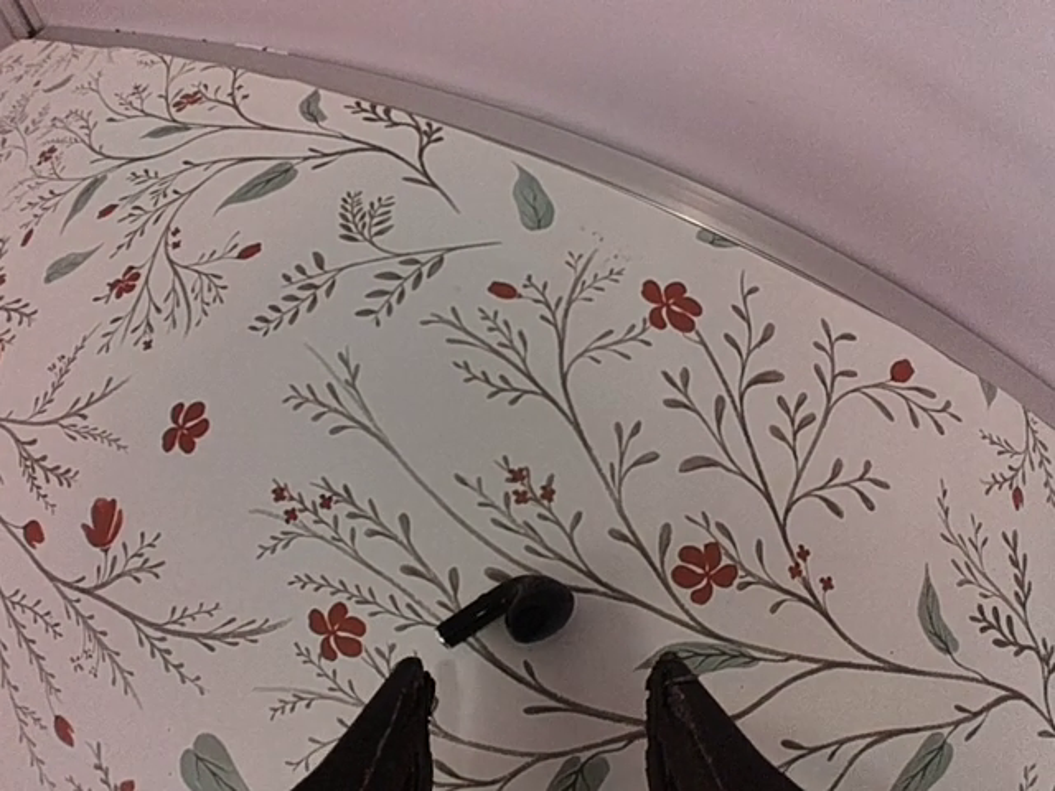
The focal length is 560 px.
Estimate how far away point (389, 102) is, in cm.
20.6
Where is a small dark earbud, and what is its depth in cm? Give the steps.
Pixel: (536, 605)
Edges: (456, 613), (573, 606)
Span in the image = sqrt((573 - 456)^2 + (613 - 606)^2) = 117 px
Real span ≈ 2.6 cm
Depth = focal length * real span / span in the image = 560 * 2.6 / 117 = 12.4 cm
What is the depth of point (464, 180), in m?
0.179
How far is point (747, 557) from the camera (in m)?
0.129
